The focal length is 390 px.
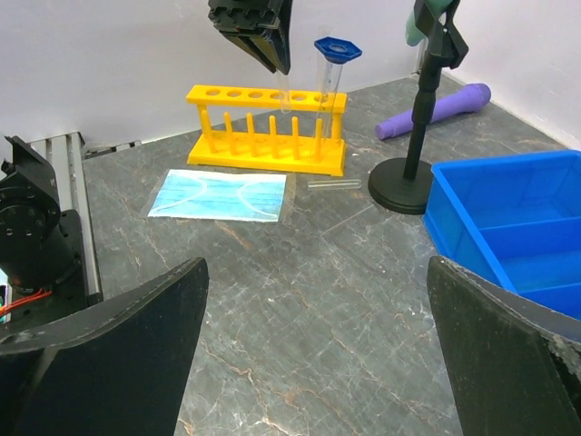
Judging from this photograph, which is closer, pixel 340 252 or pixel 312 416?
pixel 312 416

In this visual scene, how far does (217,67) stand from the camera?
70.6 centimetres

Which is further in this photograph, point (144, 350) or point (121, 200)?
point (121, 200)

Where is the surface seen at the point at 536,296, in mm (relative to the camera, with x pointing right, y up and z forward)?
(228, -73, 344)

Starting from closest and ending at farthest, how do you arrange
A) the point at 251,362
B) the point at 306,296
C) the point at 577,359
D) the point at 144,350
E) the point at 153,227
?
the point at 577,359 → the point at 144,350 → the point at 251,362 → the point at 306,296 → the point at 153,227

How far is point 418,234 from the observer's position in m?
0.481

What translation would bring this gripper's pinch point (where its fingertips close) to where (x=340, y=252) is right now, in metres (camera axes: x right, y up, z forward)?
(0.051, -0.024, 0.319)

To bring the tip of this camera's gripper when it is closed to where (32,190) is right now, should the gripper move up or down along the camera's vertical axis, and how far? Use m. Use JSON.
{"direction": "up", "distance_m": 0.042}

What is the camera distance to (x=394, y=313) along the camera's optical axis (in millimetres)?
403

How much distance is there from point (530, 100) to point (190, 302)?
76.0 centimetres

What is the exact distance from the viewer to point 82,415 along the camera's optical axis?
74 mm

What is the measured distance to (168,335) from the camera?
113mm

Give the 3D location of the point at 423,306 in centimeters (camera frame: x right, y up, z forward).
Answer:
(14.2, -9.4, 40.8)

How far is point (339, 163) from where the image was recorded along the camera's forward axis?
0.569 meters

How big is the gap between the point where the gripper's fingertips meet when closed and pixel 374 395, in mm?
251

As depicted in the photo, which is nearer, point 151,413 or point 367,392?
point 151,413

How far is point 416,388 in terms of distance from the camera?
34.7 centimetres

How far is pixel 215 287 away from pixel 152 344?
34.5cm

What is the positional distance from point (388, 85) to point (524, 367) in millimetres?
773

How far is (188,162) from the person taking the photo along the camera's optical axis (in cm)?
60.7

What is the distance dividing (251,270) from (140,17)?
1.432 feet

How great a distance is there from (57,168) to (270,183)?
325 mm

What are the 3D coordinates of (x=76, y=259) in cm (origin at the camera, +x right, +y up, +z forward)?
(-23.9, -4.6, 45.8)

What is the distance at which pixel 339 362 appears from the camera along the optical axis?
1.214ft

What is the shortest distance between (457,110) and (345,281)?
40.8 cm

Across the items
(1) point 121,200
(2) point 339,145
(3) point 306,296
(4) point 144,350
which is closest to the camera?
(4) point 144,350

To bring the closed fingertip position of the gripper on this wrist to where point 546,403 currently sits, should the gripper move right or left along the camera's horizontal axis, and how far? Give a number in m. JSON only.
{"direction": "right", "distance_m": 0.037}
